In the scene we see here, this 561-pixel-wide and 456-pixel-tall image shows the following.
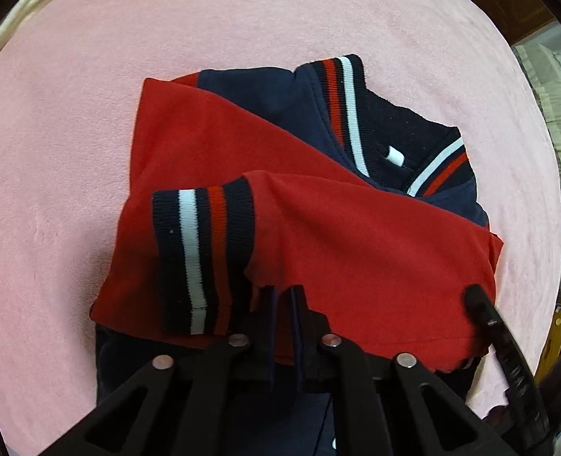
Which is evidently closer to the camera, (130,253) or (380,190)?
(130,253)

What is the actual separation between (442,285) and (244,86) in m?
0.185

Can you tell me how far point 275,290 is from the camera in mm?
112

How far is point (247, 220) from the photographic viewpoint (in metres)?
0.104

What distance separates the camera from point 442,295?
0.148m

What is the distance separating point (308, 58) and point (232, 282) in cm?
14.1

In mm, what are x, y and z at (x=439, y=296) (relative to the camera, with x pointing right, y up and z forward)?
(118, -50, 147)

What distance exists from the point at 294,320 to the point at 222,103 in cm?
11.0

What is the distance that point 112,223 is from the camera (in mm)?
95

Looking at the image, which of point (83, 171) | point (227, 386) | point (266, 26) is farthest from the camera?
point (266, 26)

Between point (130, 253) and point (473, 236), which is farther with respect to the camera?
point (473, 236)

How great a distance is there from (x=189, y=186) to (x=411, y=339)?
16.8cm

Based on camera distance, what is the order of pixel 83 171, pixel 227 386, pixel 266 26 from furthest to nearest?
pixel 266 26, pixel 83 171, pixel 227 386

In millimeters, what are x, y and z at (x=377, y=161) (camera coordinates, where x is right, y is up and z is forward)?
(58, 40, 135)

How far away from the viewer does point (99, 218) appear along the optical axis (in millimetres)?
93

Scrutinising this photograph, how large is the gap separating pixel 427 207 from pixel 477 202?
3.01 inches

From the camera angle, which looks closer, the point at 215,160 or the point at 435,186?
the point at 215,160

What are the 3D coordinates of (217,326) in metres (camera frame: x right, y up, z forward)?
(-0.030, -0.047, 0.108)

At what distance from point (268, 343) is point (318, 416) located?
88mm

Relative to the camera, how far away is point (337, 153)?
0.127 meters

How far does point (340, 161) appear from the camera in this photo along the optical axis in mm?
128

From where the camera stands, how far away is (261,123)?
11.7 centimetres

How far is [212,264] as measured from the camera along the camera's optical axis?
0.103m
